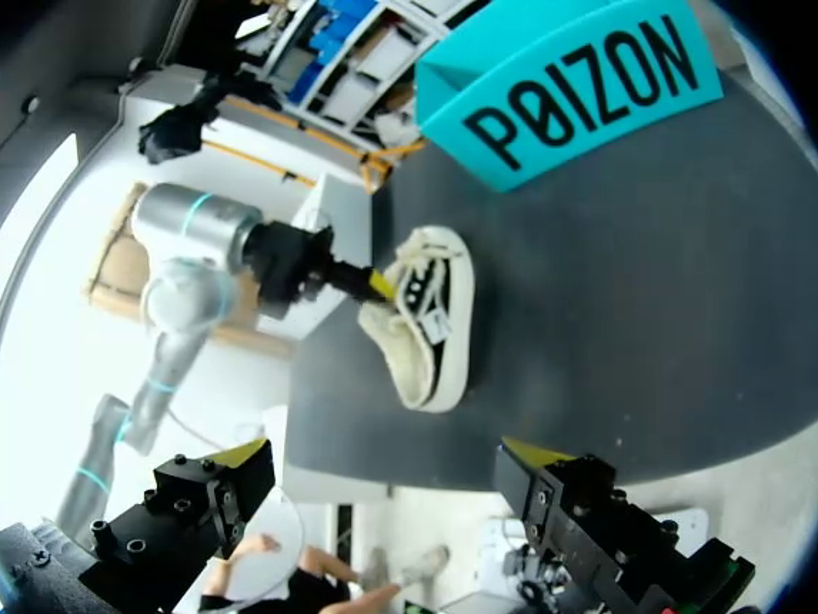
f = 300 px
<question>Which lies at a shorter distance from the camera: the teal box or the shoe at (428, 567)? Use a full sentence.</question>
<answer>Between the teal box and the shoe at (428, 567), the lens is nearest to the teal box.</answer>
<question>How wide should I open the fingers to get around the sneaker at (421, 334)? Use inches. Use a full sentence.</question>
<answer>From the image, the width of the sneaker at (421, 334) is estimated at 5.4in.</answer>
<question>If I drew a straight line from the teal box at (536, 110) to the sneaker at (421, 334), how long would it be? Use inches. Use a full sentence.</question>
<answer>Going straight from the teal box at (536, 110) to the sneaker at (421, 334) covers 11.4in.</answer>
